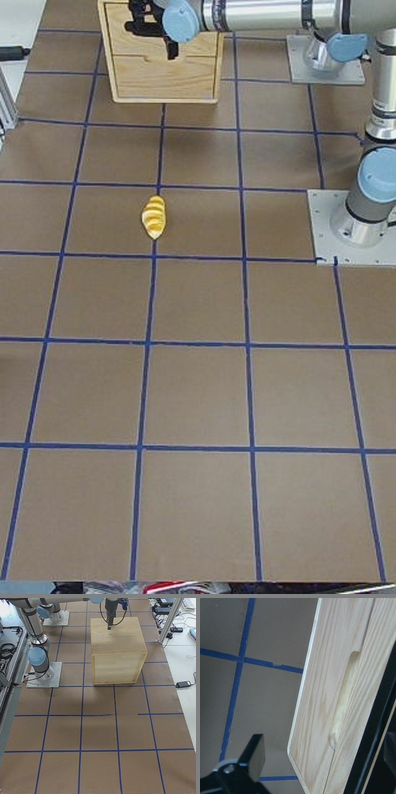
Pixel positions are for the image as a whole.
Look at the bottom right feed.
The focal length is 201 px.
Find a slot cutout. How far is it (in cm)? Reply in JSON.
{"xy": [343, 704], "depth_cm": 24.4}
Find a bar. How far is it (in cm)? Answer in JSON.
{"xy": [386, 699], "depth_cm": 12.6}
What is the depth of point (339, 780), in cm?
22.8
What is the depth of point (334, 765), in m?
0.240
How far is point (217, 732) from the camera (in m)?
0.356
